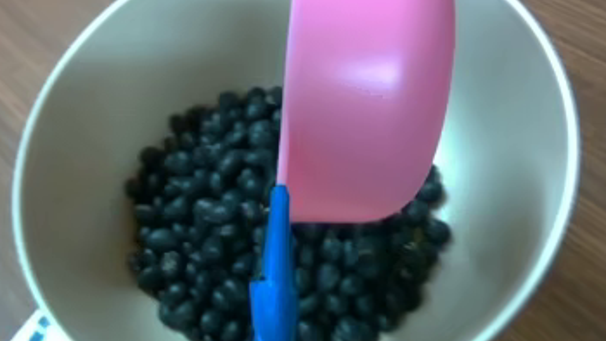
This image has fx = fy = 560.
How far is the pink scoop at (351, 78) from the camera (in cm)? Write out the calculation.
Real span ~ 3.4 cm
Edge pixels: (286, 73), (449, 86)
Span in pixels = sqrt((449 - 286)**2 + (86 - 73)**2) = 164 px
Depth = focal length * real span / span in pixels = 560 * 3.4 / 164 = 11.6 cm
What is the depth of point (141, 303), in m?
0.21
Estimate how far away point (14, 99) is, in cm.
33.9
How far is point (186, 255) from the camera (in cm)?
20.9
